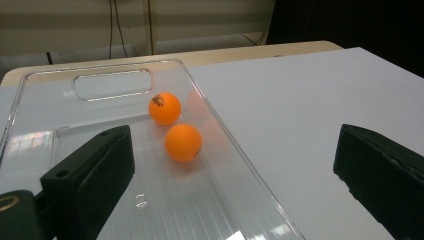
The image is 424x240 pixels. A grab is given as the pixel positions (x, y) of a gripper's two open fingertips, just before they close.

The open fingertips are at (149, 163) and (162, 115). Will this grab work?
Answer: No

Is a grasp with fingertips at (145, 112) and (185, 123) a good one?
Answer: Yes

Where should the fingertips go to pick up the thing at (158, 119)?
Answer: [[136, 125], [190, 109]]

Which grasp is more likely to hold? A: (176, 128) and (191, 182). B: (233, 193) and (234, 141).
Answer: A

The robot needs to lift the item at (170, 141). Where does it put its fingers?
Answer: [[168, 182], [210, 134]]

